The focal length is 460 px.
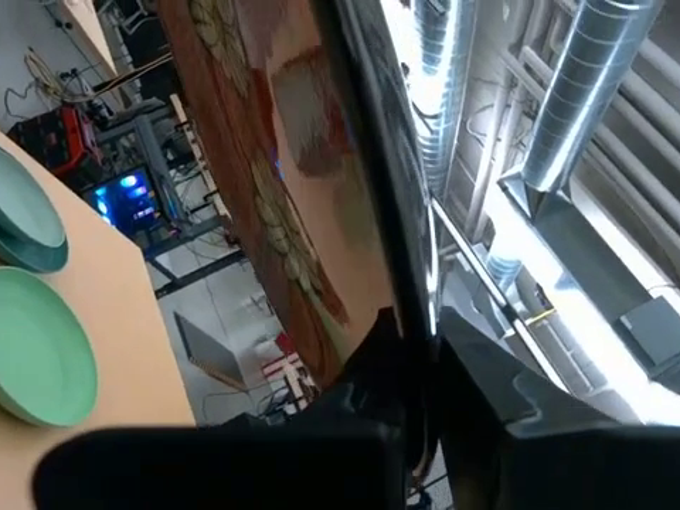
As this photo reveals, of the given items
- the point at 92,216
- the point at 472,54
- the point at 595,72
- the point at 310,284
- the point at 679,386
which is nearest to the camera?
the point at 310,284

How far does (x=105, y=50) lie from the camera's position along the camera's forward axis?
1.951m

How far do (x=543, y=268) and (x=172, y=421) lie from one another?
2750 millimetres

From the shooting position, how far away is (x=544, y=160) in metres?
2.510

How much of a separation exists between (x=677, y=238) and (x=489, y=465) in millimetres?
2616

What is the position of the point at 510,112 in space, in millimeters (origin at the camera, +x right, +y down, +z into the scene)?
(1148, -957, 3026)

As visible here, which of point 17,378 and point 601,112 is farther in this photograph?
point 601,112

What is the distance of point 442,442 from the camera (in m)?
0.087

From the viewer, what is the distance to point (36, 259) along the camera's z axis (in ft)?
2.509

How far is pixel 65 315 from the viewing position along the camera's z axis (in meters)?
0.784

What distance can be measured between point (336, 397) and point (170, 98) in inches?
155.43

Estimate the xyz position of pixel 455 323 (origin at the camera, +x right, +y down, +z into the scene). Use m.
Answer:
(0.023, 0.014, 0.092)

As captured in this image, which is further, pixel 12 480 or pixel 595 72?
pixel 595 72

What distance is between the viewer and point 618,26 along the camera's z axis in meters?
1.685

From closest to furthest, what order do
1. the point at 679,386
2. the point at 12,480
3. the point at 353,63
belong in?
the point at 353,63 < the point at 12,480 < the point at 679,386

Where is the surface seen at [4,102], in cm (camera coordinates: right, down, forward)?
(-171.8, -78.3, 243.3)

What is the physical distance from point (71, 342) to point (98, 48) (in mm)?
1567

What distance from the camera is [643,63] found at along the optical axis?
2.017 m

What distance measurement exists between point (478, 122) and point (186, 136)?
2.161 meters

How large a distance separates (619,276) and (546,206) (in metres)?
0.611

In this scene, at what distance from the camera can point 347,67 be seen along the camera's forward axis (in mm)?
74

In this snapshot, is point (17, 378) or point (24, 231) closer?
point (17, 378)

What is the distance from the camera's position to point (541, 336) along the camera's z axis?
11.530 ft
